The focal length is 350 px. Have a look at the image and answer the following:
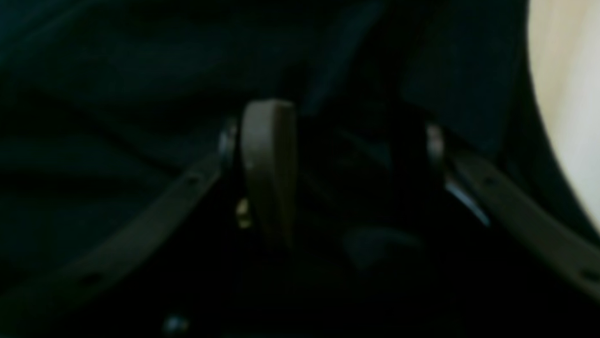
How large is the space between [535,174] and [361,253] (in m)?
0.057

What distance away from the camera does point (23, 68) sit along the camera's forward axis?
5.58 inches

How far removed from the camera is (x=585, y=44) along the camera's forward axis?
0.339 ft

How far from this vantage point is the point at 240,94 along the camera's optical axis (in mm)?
125

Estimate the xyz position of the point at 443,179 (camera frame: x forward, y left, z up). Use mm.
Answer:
(80, -34, -2)

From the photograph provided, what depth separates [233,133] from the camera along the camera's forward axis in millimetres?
91

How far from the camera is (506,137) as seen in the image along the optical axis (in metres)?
0.096

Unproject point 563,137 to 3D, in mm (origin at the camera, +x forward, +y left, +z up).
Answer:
(102, -84, 10)

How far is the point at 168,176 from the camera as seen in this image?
0.434 feet

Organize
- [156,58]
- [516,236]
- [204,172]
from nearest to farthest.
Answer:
[516,236]
[204,172]
[156,58]

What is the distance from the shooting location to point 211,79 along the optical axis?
12.6 centimetres

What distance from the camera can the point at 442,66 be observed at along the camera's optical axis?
0.103 metres

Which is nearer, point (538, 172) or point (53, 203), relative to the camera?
point (538, 172)

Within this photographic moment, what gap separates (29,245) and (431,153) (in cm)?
14.7

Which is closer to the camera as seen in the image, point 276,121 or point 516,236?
point 516,236

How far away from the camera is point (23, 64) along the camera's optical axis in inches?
5.57

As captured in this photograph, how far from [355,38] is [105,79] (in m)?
0.092

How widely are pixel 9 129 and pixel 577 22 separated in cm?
20.9

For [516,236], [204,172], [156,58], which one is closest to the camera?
[516,236]

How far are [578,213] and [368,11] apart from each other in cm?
9.3

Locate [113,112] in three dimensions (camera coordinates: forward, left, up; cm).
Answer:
(13.5, 6.7, 2.1)

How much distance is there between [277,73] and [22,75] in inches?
3.85

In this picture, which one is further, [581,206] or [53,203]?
[53,203]
